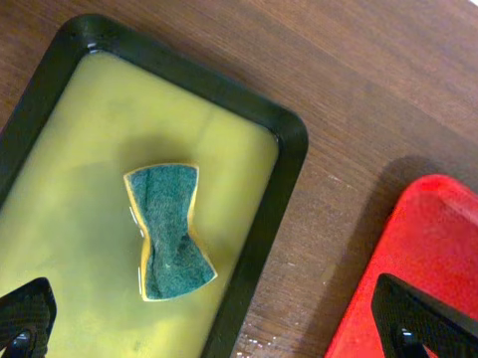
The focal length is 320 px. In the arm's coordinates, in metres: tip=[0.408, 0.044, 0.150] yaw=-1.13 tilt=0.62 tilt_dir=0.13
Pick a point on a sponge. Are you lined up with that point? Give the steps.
Sponge: pixel (167, 231)
Spot straight below the gripper: (173, 252)
Offset right in the picture ≈ -0.004 m
Offset up in the picture ≈ 0.014 m
Picture right, in the arm's axes = (cos(yaw), sin(yaw)) = (cos(-1.13), sin(-1.13)) = (0.427, -0.904)
Picture up, in the arm's axes = (-sin(yaw), cos(yaw)) = (0.904, 0.427)
Move = offset right · picture right + offset up · picture up = -0.004 · (0.427, -0.904) + 0.014 · (0.904, 0.427) = (0.011, 0.010) m
New position = tip + move = (0.408, 0.044) + (0.011, 0.010) = (0.419, 0.054) m
Distance to move = √(0.011² + 0.010²) = 0.015 m
Lined up (within 0.02 m)? 0.015 < 0.02, so yes
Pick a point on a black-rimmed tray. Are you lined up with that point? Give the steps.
Black-rimmed tray: pixel (285, 159)
Spot straight below the gripper: (173, 252)
Offset right in the picture ≈ 0.087 m
Offset up in the picture ≈ 0.071 m
Picture right, in the arm's axes = (cos(yaw), sin(yaw)) = (cos(-1.13), sin(-1.13)) = (0.427, -0.904)
Picture up, in the arm's axes = (-sin(yaw), cos(yaw)) = (0.904, 0.427)
Move = offset right · picture right + offset up · picture up = 0.087 · (0.427, -0.904) + 0.071 · (0.904, 0.427) = (0.101, -0.048) m
New position = tip + move = (0.408, 0.044) + (0.101, -0.048) = (0.509, -0.004) m
Distance to move = √(0.101² + (-0.048)²) = 0.112 m
Lined up (within 0.02 m)? 0.112 ≥ 0.02, so no
